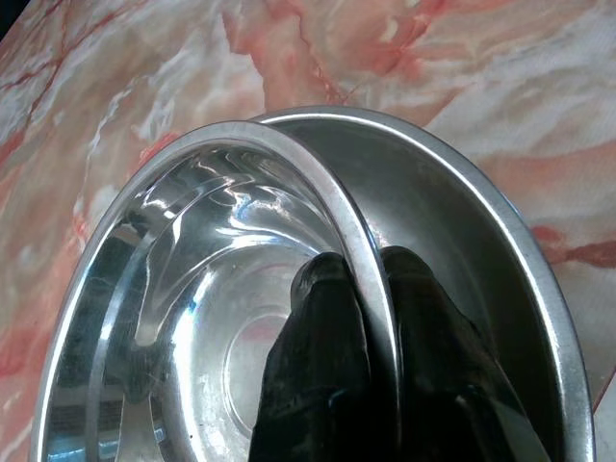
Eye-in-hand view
### From the camera, how far is the spot at pixel [525, 147] (millimetres)?
~129 millimeters.

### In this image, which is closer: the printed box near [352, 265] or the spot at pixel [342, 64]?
I don't see a printed box.

